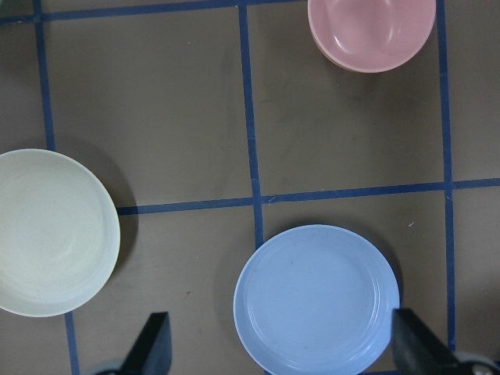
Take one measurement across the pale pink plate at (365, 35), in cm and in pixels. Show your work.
Actual span ≈ 12.4 cm
Opposite edges: (313, 36), (428, 36)
Span in the image = 428 - 313 = 115 px
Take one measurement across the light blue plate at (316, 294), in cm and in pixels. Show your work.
Actual span ≈ 20.5 cm
Opposite edges: (233, 300), (398, 300)
Span in the image = 398 - 233 = 165 px
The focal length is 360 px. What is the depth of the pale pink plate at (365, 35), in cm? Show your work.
Distance from the camera = focal length * actual span / span in the image = 360 * 12.4 / 115 = 38.8 cm
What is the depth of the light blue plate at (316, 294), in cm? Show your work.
Distance from the camera = focal length * actual span / span in the image = 360 * 20.5 / 165 = 44.7 cm
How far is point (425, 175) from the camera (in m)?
0.453
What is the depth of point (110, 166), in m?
0.445
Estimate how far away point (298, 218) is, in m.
0.455
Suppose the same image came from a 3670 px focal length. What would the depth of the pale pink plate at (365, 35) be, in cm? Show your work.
Distance from the camera = focal length * actual span / span in the image = 3670 * 12.4 / 115 = 395.7 cm
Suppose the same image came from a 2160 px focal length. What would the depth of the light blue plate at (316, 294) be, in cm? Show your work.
Distance from the camera = focal length * actual span / span in the image = 2160 * 20.5 / 165 = 268.4 cm
